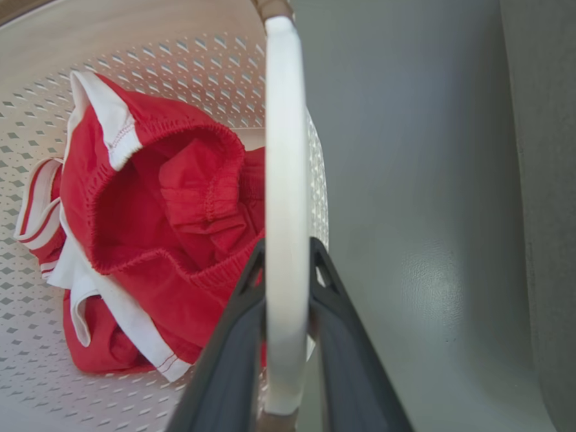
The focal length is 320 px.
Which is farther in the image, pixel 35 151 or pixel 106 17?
pixel 35 151

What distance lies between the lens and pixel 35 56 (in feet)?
0.628

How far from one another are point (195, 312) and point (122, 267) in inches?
1.98

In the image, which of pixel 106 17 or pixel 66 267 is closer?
pixel 106 17

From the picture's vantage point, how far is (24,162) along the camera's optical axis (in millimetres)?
249

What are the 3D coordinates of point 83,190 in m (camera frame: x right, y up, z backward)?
(-0.119, 0.015, -0.179)

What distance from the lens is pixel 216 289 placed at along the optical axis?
17.0cm

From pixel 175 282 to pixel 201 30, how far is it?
5.80 inches

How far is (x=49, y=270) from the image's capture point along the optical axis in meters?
0.255

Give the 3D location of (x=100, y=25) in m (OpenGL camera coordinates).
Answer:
(-0.107, 0.109, -0.174)

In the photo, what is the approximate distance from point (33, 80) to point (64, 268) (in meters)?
0.138

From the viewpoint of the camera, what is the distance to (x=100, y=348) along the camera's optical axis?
0.683 feet

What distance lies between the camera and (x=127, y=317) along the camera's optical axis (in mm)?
198

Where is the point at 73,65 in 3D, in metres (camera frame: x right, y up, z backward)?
(-0.140, 0.099, -0.199)

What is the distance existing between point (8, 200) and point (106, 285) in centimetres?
13.5

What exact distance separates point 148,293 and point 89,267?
0.156 feet

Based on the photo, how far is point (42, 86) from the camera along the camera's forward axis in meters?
0.213

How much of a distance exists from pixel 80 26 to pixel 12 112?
104 mm

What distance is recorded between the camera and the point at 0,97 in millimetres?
212

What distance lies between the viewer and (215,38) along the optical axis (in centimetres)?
18.3
